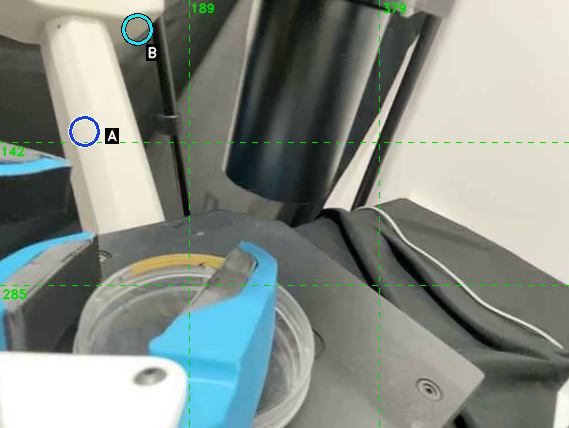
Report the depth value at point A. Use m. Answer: 0.293 meters
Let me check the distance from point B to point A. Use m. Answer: 0.126 meters
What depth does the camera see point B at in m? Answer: 0.368 meters
